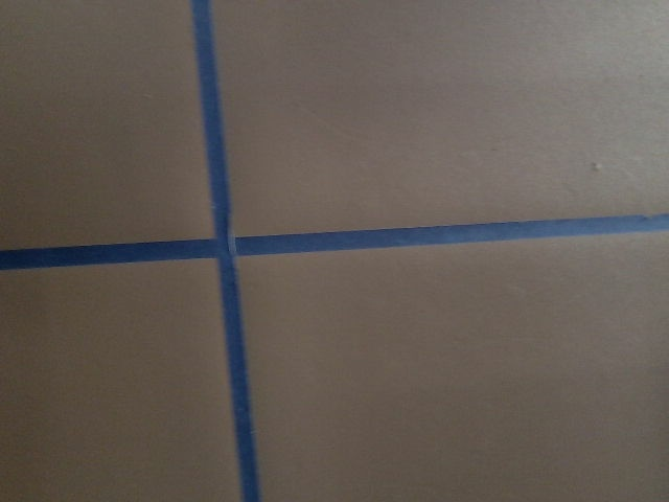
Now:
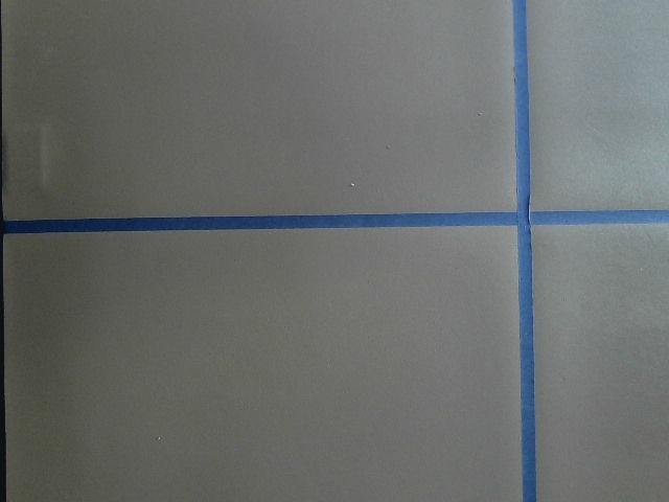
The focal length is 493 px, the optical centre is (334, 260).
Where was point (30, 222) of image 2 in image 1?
out of view
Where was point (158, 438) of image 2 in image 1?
out of view
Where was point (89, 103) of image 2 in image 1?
out of view
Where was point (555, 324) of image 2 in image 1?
[284, 391]
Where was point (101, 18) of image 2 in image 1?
out of view
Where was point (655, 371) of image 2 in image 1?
[420, 445]
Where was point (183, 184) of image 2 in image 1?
out of view
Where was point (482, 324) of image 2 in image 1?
[181, 398]
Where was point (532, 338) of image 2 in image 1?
[252, 412]
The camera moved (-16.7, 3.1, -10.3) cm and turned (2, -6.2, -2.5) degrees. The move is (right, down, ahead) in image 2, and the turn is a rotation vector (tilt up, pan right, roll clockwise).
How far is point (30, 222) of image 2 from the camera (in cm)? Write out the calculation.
Match in image 1: out of view, so can't triangulate
Depth ~ 37.8 cm
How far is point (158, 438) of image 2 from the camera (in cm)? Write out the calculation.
Match in image 1: out of view, so can't triangulate
Depth ~ 37.3 cm
